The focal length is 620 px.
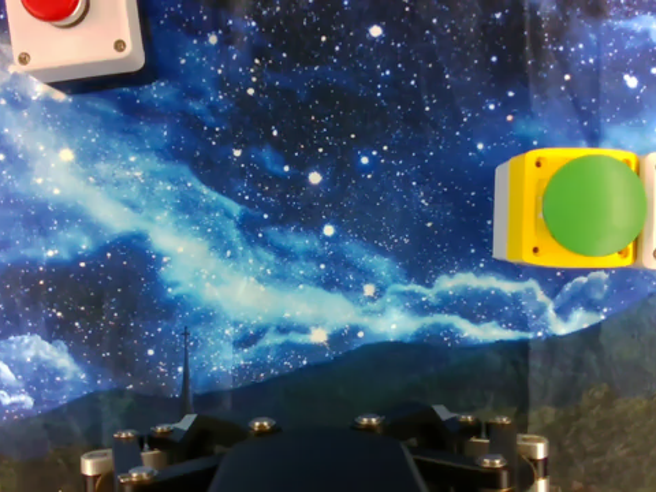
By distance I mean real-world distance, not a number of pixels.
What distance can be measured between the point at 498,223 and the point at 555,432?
0.159 metres

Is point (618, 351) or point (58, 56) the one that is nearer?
point (58, 56)

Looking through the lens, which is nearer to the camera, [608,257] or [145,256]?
[608,257]

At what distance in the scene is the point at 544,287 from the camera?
449mm

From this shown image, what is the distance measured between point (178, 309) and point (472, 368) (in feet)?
0.709

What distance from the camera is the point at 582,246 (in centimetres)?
36.7

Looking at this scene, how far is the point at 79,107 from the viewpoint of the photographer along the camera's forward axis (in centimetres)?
43.7

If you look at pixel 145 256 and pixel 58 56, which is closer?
pixel 58 56

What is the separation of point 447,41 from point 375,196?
0.121 meters

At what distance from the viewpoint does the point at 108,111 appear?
1.438 feet

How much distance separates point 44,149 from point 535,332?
37.4cm

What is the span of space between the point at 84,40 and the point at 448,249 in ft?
0.905

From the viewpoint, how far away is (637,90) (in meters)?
0.449

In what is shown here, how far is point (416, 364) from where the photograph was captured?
1.464 feet

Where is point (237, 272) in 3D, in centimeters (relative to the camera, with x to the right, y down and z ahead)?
(-6.5, 1.9, 44.2)

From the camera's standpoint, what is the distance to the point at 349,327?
445mm

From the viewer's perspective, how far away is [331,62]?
44.3 centimetres

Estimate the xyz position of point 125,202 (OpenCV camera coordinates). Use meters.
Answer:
(-0.145, -0.031, 0.439)

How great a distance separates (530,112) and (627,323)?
0.167m

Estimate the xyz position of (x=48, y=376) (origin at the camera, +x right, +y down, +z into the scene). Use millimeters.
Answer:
(-199, 93, 438)

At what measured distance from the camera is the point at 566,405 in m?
0.450
